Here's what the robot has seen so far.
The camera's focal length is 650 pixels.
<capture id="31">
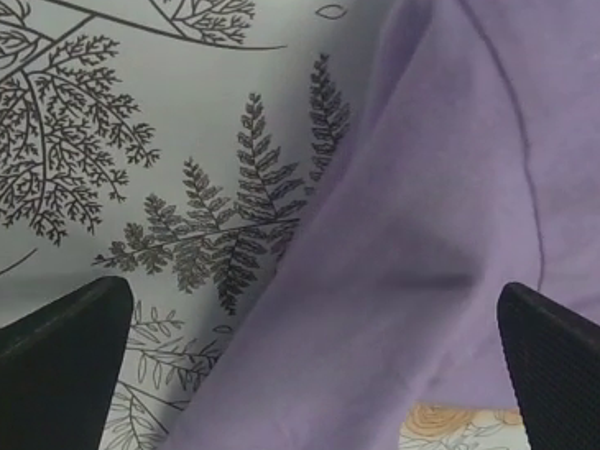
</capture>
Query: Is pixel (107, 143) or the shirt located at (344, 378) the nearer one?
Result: pixel (107, 143)
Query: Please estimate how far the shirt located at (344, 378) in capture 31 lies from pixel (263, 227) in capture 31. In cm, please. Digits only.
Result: 4.5
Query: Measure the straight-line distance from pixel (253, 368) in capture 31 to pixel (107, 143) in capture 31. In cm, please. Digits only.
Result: 6.8
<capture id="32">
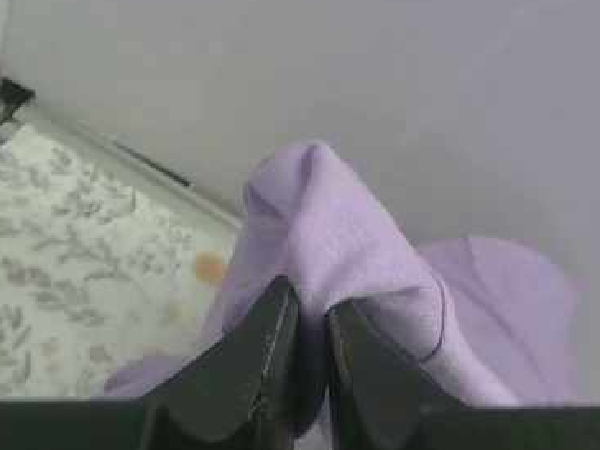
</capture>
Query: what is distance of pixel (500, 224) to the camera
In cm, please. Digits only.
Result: 63.5
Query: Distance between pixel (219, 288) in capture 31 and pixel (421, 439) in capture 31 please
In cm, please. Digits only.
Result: 11.4
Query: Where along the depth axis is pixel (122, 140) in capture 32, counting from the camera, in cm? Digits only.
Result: 70.8
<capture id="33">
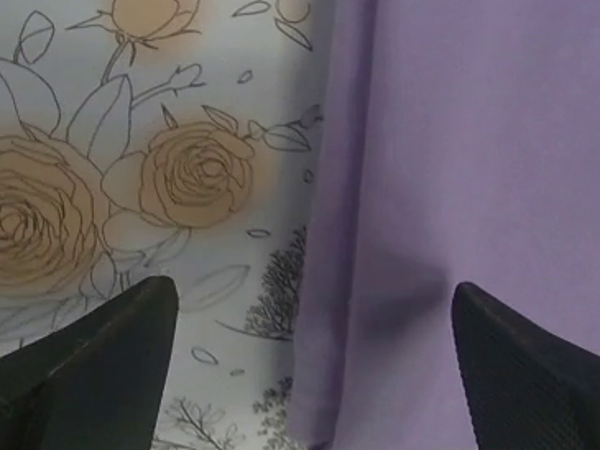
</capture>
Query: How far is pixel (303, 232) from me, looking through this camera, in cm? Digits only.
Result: 16.5
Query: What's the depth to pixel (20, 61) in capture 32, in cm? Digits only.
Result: 66.4
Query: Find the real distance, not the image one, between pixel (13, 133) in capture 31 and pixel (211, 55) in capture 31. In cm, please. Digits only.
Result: 4.3
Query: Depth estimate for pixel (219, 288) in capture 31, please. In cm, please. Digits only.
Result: 16.9
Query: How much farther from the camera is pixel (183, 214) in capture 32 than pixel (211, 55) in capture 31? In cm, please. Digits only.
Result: 56.0
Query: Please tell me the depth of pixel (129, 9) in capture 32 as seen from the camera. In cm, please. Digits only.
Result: 58.2
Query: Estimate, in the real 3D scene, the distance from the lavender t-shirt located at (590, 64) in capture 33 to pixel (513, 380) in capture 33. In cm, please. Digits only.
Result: 8.7
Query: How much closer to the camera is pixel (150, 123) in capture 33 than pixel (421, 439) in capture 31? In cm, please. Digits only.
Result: 9.6
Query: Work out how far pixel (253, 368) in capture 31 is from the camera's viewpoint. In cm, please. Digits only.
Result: 16.7
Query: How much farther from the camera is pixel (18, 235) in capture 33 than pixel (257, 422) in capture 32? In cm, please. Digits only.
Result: 6.5
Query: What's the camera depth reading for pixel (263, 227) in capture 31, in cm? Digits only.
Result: 16.3
